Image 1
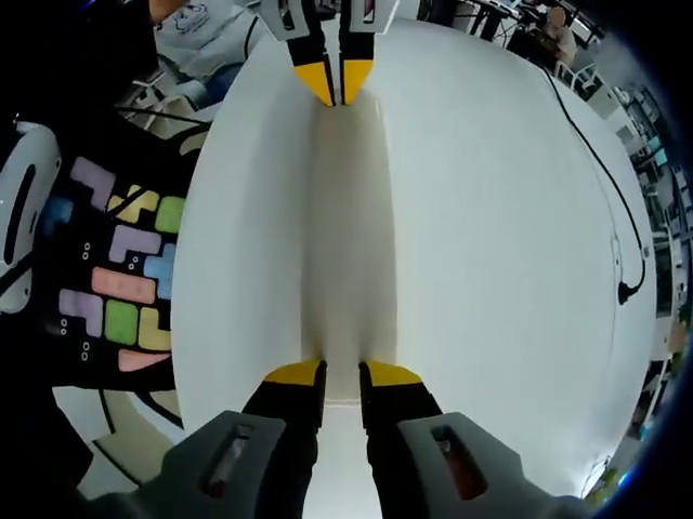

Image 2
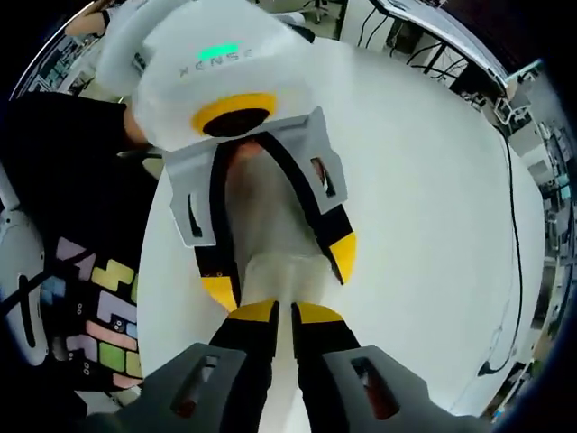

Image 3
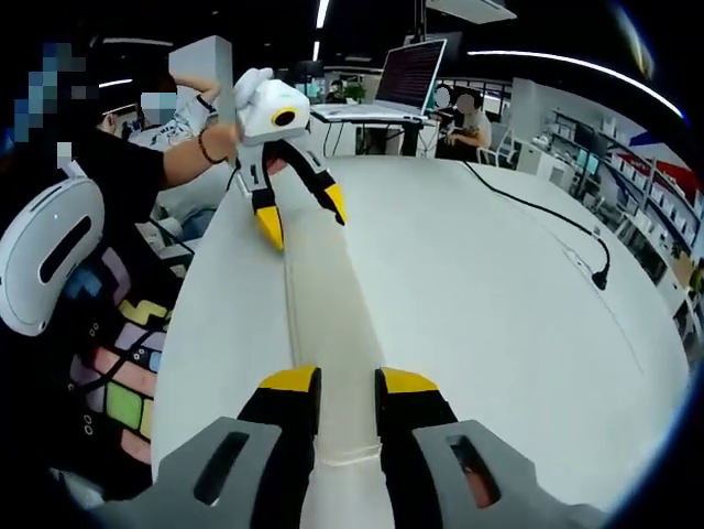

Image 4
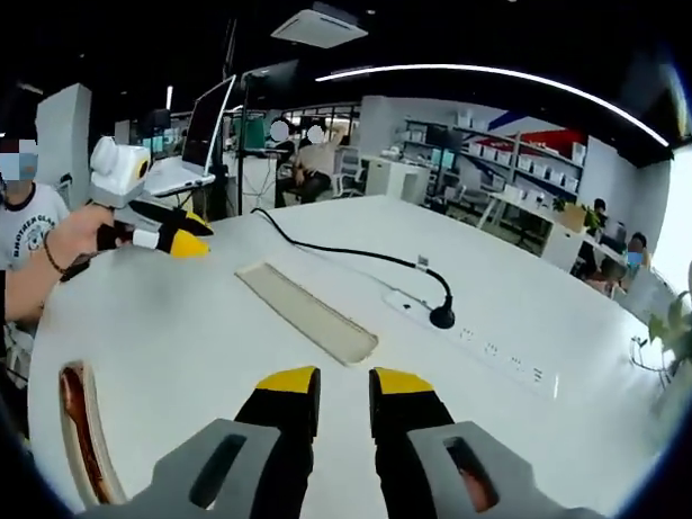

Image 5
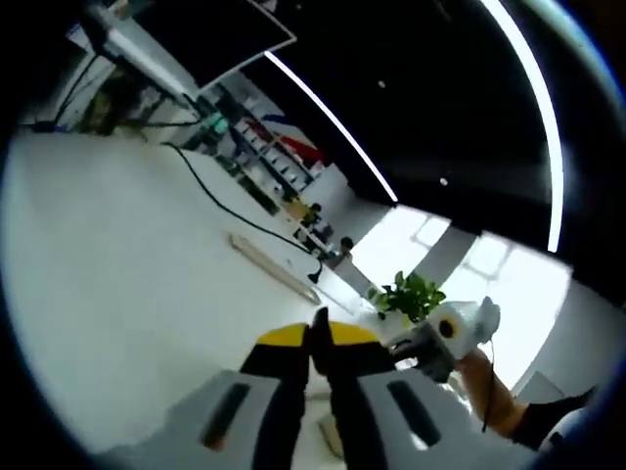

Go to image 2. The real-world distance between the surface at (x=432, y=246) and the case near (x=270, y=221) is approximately 16.7 cm.
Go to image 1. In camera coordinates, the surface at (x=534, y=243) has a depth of 15.9 cm.
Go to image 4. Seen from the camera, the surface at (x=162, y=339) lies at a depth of 20.4 cm.
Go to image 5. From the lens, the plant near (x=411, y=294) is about 95.0 cm away.
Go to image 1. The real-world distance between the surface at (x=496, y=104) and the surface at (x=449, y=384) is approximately 31.9 cm.
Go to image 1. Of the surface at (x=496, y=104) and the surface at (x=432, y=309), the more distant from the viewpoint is the surface at (x=496, y=104).
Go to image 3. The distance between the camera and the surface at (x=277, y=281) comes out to 21.6 cm.
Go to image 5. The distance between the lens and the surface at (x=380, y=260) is 381.5 cm.
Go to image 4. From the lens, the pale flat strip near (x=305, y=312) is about 29.1 cm away.
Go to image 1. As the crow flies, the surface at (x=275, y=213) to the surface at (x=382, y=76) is 20.0 cm.
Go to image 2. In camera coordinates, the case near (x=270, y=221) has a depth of 15.7 cm.
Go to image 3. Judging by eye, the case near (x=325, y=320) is 17.6 cm from the camera.
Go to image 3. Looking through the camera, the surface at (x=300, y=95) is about 18.7 cm away.
